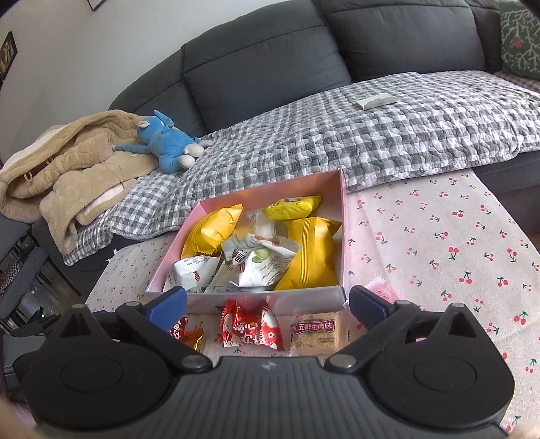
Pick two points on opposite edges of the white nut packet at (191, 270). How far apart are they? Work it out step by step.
Physical size ≈ 5.0 cm
Endpoints: (173, 264), (212, 277)
Apparent size = sqrt((212 - 173)^2 + (277 - 264)^2) = 41 px
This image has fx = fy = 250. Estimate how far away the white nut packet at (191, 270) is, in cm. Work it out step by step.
Distance from the camera = focal length * physical size / apparent size = 250 * 5.0 / 41 = 30.5 cm
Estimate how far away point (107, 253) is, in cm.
63.0
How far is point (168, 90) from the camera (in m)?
0.858
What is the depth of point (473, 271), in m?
0.184
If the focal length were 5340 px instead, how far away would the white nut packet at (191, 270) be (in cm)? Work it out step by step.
Distance from the camera = focal length * physical size / apparent size = 5340 * 5.0 / 41 = 651.2 cm
